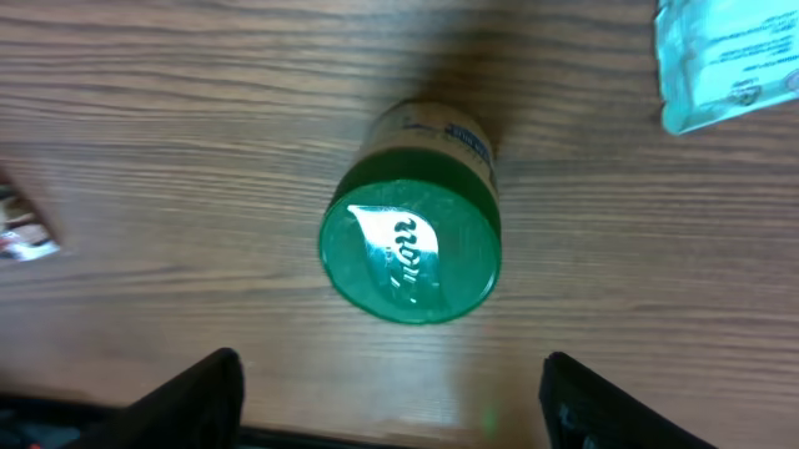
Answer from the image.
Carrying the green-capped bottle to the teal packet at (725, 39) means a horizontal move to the right in the frame.
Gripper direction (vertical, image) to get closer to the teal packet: up.
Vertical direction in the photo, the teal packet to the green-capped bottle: down.
